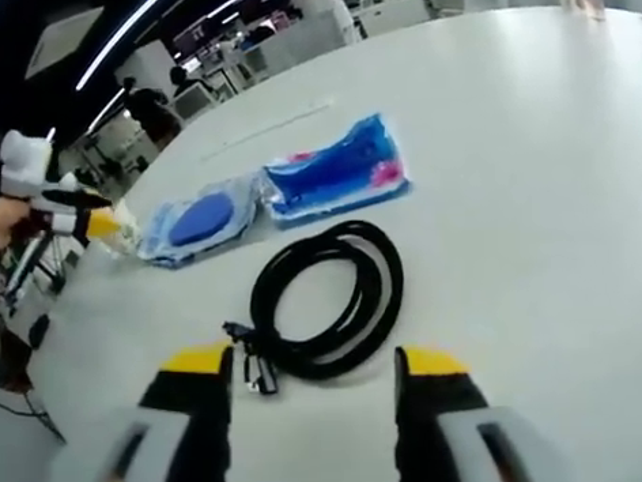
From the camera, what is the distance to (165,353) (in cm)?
21.5

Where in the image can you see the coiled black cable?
(382,287)

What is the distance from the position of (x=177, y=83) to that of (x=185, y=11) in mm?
3097

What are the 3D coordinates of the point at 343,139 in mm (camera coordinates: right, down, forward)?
(21, -92, 249)

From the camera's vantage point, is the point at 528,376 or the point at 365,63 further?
the point at 365,63

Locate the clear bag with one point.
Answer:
(196,223)

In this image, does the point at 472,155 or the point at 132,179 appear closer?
the point at 472,155

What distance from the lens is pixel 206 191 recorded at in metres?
0.375

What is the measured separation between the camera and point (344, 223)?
21.1 cm

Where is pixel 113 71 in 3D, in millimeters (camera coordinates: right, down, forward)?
(-4084, -3283, 3749)

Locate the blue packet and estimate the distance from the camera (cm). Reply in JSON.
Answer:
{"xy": [339, 172], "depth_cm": 26.1}

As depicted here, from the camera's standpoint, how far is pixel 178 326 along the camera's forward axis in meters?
0.233

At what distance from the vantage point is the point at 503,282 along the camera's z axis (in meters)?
0.138

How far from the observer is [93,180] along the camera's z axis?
4.162 metres

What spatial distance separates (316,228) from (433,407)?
189 mm

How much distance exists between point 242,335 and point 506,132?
0.278 m

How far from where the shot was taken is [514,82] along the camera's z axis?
0.856ft

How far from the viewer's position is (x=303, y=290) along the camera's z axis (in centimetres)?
20.2

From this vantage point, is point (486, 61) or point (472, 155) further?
point (486, 61)

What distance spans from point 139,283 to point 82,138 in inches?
238.60
